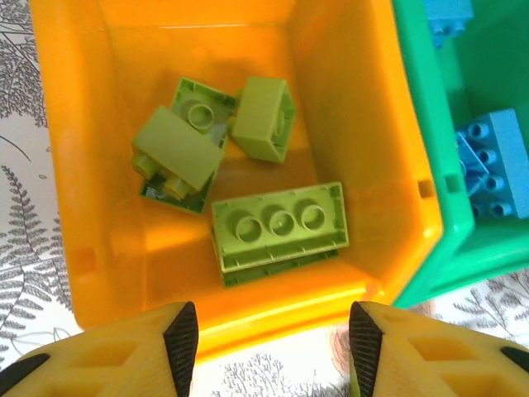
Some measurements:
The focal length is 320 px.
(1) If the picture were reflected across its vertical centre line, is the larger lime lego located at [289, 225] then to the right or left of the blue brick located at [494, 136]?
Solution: right
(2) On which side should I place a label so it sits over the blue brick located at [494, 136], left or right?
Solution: right
